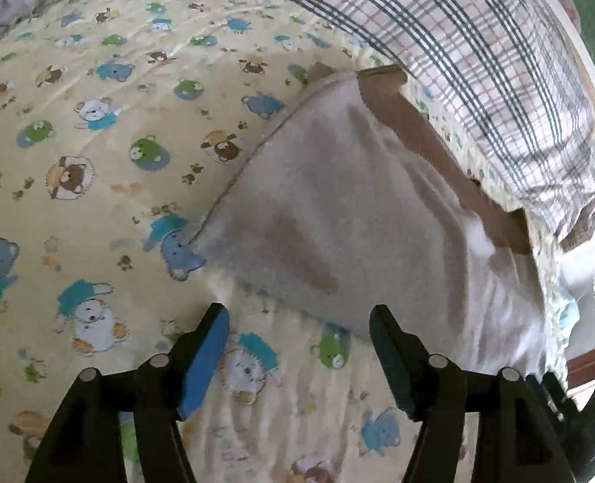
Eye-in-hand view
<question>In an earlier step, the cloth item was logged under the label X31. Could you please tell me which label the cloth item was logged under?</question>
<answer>X31</answer>
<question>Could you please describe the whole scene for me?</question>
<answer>A greyish piece of fabric with a brown band along one edge lies on a pale yellow sheet printed with cartoon animals. A plaid cloth is at the upper right, and black gripper fingers reach in from the bottom of the view.</answer>
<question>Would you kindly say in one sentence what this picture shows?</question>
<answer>The picture shows a soft grey and brown cloth item spread on a cartoon-print sheet, with black gripper jaws in the foreground.</answer>
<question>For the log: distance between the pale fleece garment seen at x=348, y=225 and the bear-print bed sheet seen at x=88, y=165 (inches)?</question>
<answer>6.2</answer>
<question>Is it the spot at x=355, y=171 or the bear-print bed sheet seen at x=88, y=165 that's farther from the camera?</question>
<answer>spot at x=355, y=171</answer>
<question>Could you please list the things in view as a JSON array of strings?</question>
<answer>["pale yellow cartoon-print sheet", "grey cloth item with a brown band", "plaid fabric", "black gripper fingers"]</answer>
